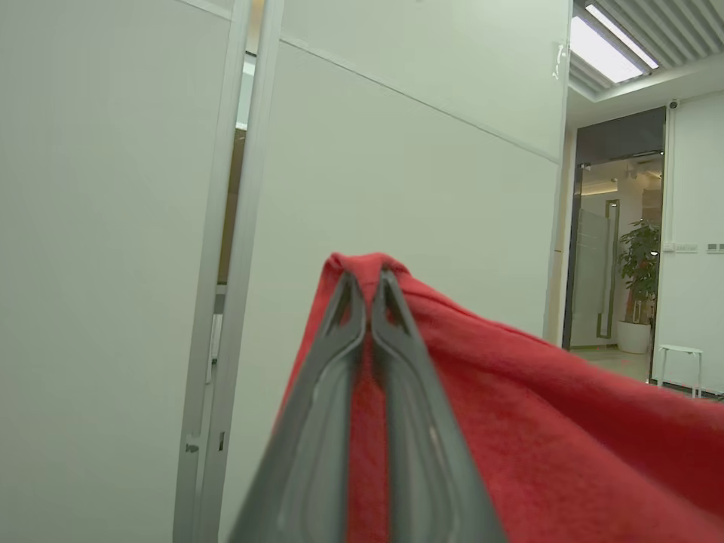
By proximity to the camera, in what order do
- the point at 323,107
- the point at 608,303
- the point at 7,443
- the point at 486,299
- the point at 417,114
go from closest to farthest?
the point at 7,443 → the point at 323,107 → the point at 417,114 → the point at 486,299 → the point at 608,303

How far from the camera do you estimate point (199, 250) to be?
639 millimetres

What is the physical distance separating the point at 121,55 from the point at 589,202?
439.1 cm

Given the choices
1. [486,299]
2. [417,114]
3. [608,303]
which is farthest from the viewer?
[608,303]

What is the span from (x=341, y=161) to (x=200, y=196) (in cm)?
29.7

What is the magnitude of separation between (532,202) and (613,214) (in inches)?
137.44

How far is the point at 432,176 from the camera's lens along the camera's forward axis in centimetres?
91.7

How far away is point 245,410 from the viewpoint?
0.69 meters

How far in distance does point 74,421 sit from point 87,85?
20.57 inches

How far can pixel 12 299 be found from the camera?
1.654 feet

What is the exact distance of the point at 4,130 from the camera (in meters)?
0.49

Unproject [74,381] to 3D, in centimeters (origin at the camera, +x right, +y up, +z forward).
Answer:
(-44.4, -17.0, 55.0)

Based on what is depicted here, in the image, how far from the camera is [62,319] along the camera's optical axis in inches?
21.20

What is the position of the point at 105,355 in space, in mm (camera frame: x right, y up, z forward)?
(-408, -134, 572)

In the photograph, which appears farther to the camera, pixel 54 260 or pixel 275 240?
pixel 275 240

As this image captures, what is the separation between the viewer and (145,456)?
607mm

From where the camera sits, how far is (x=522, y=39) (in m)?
1.07

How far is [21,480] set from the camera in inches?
20.36

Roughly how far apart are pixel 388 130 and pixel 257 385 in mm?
618

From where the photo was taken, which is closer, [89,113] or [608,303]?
[89,113]

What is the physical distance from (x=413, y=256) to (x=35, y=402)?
29.59 inches

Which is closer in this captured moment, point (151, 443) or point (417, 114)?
point (151, 443)

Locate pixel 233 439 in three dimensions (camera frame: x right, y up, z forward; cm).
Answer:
(-23.8, -31.1, 67.9)
